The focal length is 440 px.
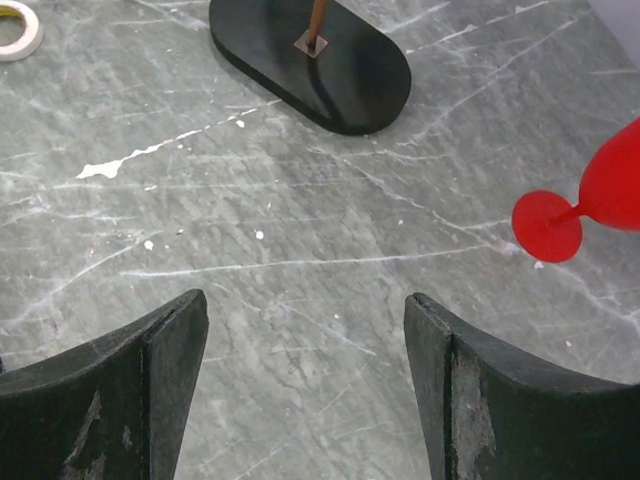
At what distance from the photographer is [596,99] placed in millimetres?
483

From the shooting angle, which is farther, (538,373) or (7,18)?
(7,18)

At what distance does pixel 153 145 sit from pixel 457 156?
0.292 metres

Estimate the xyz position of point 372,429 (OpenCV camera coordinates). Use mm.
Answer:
(43, 156, 354)

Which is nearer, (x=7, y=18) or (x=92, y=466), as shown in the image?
(x=92, y=466)

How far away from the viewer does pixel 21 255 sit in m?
0.357

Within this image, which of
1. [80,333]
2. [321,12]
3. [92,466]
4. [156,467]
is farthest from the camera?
[321,12]

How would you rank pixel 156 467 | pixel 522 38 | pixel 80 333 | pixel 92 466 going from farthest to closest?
pixel 522 38 → pixel 80 333 → pixel 156 467 → pixel 92 466

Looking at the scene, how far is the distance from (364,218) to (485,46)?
0.255 meters

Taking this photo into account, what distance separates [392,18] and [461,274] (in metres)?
0.289

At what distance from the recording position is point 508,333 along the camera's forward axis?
1.288 feet

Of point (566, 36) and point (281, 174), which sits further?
point (566, 36)

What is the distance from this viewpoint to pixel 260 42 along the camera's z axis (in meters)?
0.425

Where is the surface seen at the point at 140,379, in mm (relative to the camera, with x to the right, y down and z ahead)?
(-38, 30, 92)

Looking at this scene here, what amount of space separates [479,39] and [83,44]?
41.2 cm

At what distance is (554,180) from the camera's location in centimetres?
44.5

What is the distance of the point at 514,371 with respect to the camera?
0.079 metres

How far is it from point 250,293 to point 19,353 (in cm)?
18.3

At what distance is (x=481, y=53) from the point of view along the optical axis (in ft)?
1.573

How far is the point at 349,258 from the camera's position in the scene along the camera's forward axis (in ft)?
1.288

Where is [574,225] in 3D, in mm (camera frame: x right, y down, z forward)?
(253, -14, 430)

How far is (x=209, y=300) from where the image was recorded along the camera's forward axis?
366 millimetres

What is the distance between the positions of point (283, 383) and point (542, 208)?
11.88 inches
